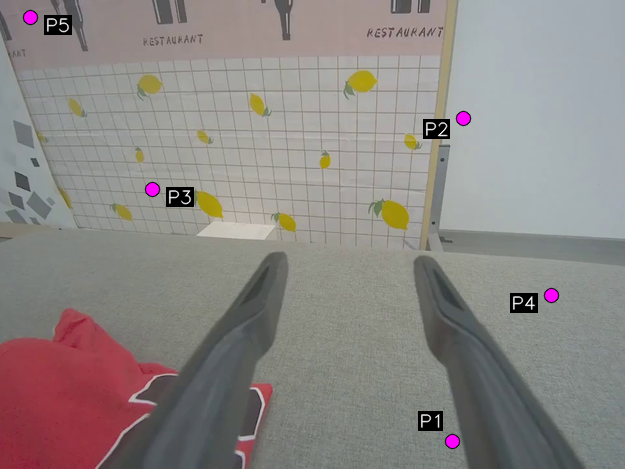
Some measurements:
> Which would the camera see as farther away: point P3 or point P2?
point P3
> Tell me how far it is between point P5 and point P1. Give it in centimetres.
137.1
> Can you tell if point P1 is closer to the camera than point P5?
Yes
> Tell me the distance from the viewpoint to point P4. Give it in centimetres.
33.1
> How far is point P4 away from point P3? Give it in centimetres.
111.2
